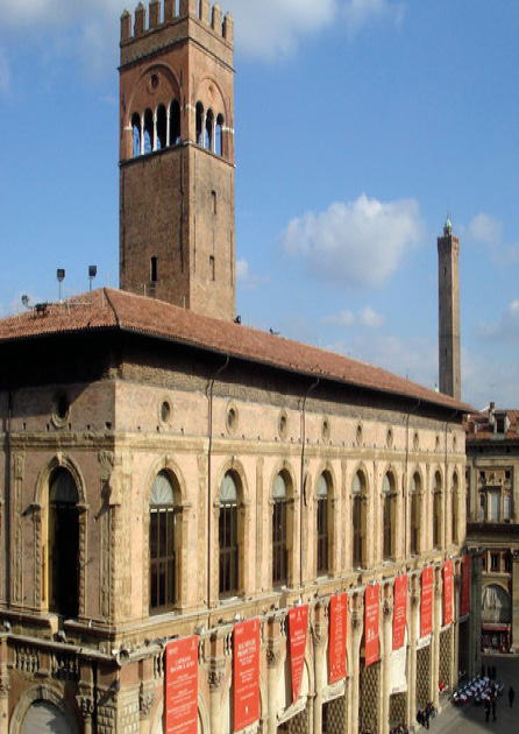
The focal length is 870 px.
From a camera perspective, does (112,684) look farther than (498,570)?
No

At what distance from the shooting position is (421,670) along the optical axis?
40.2 metres

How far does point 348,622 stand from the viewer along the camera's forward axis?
106 ft

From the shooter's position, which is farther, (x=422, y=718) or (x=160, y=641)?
(x=422, y=718)

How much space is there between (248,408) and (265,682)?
8502 mm

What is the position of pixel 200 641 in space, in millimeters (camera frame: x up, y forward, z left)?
(-7505, 23891, 1609)

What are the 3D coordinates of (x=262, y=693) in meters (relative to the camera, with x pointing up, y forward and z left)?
(-10.06, 26.88, -0.09)

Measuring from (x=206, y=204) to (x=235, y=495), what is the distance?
1274cm

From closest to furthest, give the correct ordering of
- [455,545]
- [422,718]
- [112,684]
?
[112,684] < [422,718] < [455,545]

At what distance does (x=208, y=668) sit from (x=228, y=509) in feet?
15.0

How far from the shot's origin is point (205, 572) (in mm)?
24609

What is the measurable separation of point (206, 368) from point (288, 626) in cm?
911

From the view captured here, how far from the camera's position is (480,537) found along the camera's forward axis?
5741 cm

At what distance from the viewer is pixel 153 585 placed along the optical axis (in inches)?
899

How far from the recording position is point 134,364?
22.2m

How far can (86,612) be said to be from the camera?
2156cm

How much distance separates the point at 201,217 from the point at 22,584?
53.3 feet

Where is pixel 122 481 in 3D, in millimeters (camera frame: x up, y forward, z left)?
(-2829, 21531, 3375)

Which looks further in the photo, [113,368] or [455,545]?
[455,545]

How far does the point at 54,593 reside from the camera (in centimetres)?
2288

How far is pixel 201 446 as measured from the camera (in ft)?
80.7

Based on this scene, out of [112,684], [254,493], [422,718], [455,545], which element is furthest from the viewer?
[455,545]

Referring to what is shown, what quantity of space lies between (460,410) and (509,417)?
15513mm
